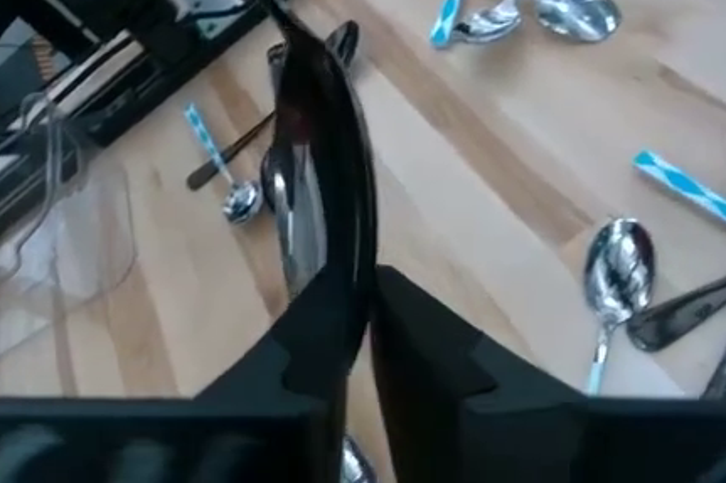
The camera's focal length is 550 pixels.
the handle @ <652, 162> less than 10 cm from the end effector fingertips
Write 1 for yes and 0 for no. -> 0
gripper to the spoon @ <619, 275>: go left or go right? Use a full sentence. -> Horizontally, the spoon @ <619, 275> is offset from the gripper to the right.
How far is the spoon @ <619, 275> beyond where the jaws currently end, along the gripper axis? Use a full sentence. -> The fingertips would draw even with the spoon @ <619, 275> after a forward move of 15.6 cm.
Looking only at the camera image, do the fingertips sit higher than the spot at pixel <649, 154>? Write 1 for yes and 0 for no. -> 0.
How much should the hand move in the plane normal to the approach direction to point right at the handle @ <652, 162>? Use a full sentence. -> The in-plane displacement from the gripper axis to the handle @ <652, 162> amounts to 18.5 cm to the right and 3.3 cm down.
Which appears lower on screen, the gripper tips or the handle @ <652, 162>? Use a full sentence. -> In the picture, the gripper tips appear lower than the handle @ <652, 162>.
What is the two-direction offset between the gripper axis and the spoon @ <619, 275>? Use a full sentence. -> In the end effector's frame, pointing the fingers straight at the spoon @ <619, 275> calls for a shift of 15.4 cm to the right and 8.3 cm down.
